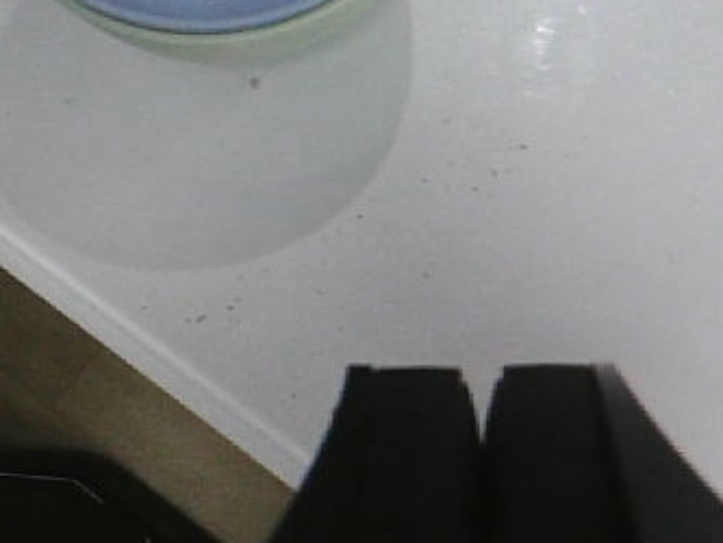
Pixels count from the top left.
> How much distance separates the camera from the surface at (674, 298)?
about 33cm
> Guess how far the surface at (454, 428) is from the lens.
about 10cm
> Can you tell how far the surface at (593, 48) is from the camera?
about 35cm
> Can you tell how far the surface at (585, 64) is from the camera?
about 35cm
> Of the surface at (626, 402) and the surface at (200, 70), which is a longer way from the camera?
the surface at (200, 70)
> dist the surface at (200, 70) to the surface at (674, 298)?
about 17cm
